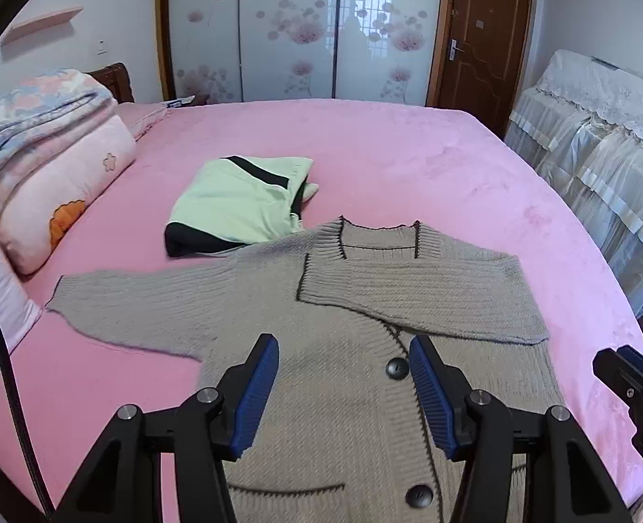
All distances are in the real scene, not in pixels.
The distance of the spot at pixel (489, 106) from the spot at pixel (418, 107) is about 1694 mm.
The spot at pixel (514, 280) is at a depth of 427 mm.
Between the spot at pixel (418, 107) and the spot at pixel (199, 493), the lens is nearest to the spot at pixel (199, 493).
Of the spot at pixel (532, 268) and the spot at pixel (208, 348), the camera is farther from the spot at pixel (532, 268).
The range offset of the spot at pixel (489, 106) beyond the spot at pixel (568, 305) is 1837 mm.
